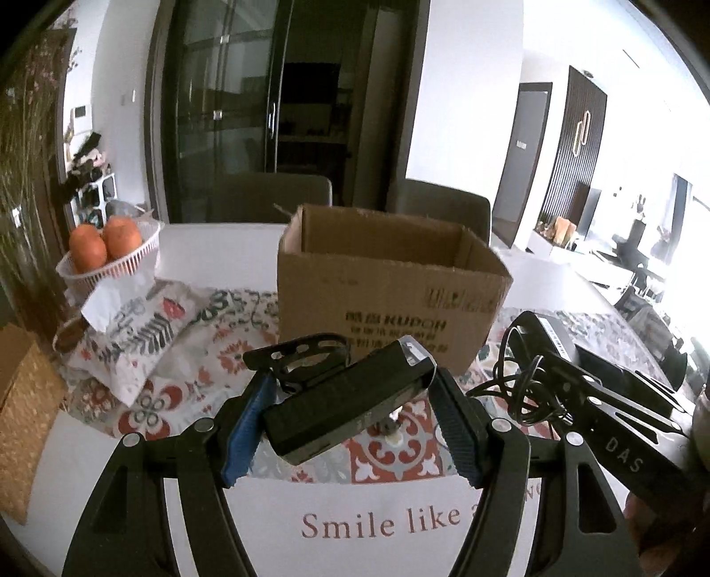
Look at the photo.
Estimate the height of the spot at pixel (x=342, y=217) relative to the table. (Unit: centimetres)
14.0 centimeters.
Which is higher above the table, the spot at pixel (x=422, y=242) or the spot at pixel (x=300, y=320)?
The spot at pixel (x=422, y=242).
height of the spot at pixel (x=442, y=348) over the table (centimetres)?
5.8 centimeters.
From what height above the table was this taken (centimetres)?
26.3 centimeters.
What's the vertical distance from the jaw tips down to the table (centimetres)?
15.7 centimeters.
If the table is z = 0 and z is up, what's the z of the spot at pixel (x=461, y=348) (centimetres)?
5.9 centimeters.
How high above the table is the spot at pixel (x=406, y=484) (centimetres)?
0.0 centimeters.
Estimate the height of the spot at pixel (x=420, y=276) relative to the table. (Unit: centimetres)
14.6 centimeters.
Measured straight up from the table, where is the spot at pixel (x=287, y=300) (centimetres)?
10.5 centimeters.
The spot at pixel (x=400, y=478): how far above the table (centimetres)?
0.0 centimeters.
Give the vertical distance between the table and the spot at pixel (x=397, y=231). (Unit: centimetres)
12.9 centimeters.
